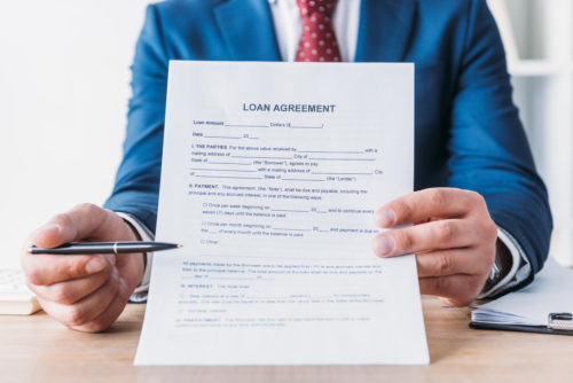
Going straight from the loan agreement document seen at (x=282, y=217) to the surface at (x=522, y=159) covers nineteen inches.
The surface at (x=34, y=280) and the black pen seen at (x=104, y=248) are three inches apart.
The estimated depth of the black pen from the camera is thirty-one inches.
